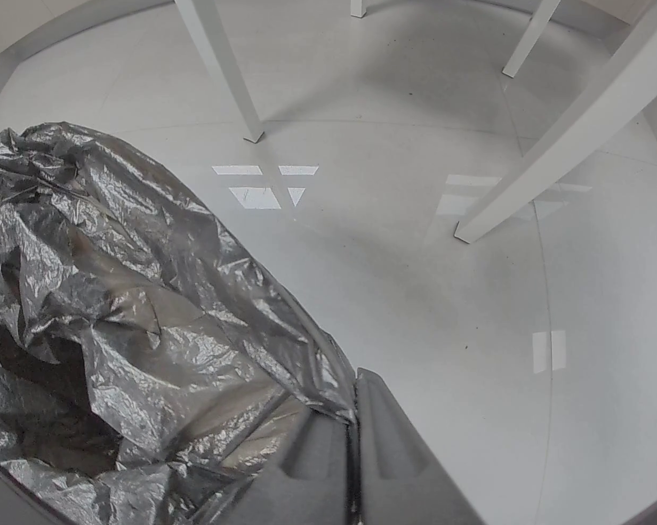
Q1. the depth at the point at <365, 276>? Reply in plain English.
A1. In this image, the depth of the point at <365, 276> is roughly 13 in.

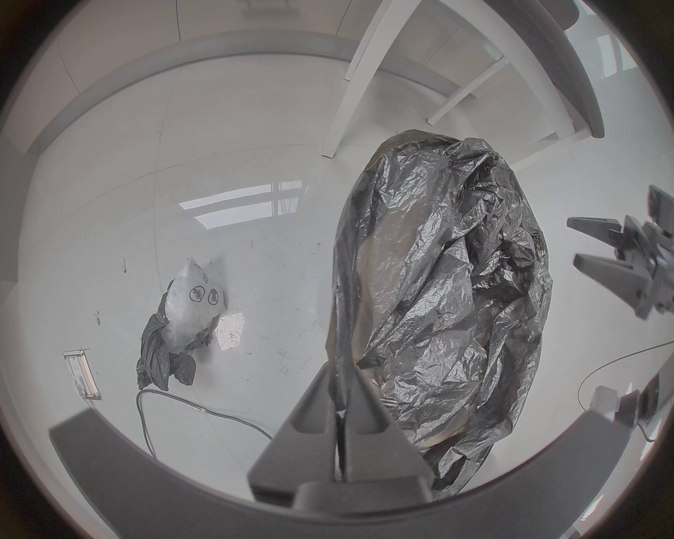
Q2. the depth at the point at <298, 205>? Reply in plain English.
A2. In this image, the depth of the point at <298, 205> is roughly 13 in.

